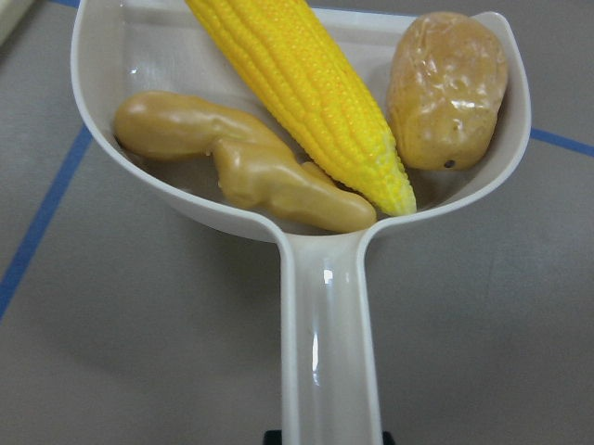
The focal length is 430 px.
Along the viewing direction, how far away is the spot at (475,99), in millimeters?
200 mm.
From this vantage point, how far off is the spot at (154,235), in millimeters?
258 mm.
Say which is nearer to the lens: the spot at (178,265) or the spot at (104,44).
The spot at (104,44).
Range to the spot at (259,182), in millimeters?
189 mm.
Taking depth into account, what's the distance between the spot at (55,61) and the spot at (475,99), in millimeters?
270 mm.
What's the spatial distance between the spot at (104,44) and the spot at (259,182), in millimeters?
109 mm.
